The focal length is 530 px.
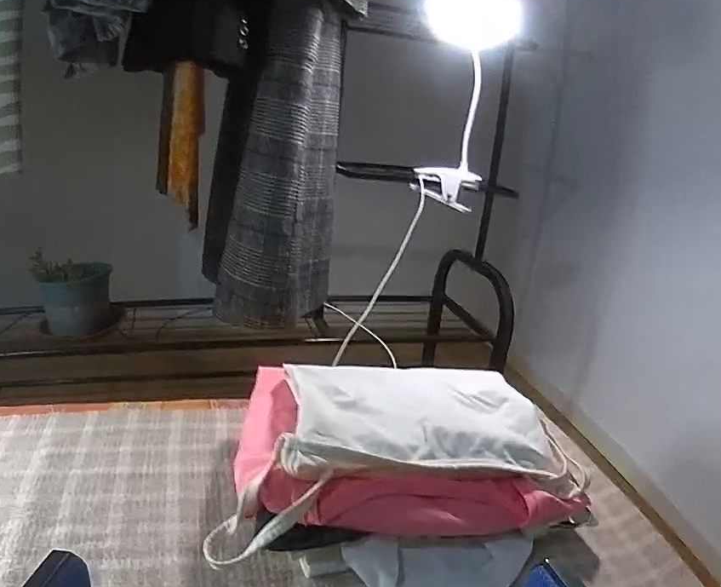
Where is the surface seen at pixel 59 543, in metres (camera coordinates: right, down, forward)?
(-0.218, 0.174, 0.303)

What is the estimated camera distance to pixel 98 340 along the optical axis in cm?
86.8

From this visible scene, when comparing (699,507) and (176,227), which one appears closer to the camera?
(699,507)

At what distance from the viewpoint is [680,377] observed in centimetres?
91.4

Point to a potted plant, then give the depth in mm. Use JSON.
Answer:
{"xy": [77, 296], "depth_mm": 825}

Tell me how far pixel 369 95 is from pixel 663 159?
73.4cm

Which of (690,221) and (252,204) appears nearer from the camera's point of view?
(252,204)

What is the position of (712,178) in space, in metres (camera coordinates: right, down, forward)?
(0.679, -0.257, 0.843)

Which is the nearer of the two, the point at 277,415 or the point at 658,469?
the point at 277,415

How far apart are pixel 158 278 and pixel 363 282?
0.576 m

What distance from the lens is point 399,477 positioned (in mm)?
333

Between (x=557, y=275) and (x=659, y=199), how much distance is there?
41.3cm

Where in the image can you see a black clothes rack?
[508, 102]

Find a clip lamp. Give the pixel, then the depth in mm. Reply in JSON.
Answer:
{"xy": [469, 7], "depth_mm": 679}

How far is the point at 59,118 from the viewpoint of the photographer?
43.86 inches

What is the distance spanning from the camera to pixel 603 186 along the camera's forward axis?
1174 millimetres

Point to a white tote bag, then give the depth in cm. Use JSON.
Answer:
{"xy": [418, 424], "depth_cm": 36.3}

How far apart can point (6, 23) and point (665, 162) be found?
125.7 centimetres

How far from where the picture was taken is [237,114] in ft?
2.495

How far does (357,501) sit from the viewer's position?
12.66 inches

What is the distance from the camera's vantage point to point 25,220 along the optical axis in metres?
1.180
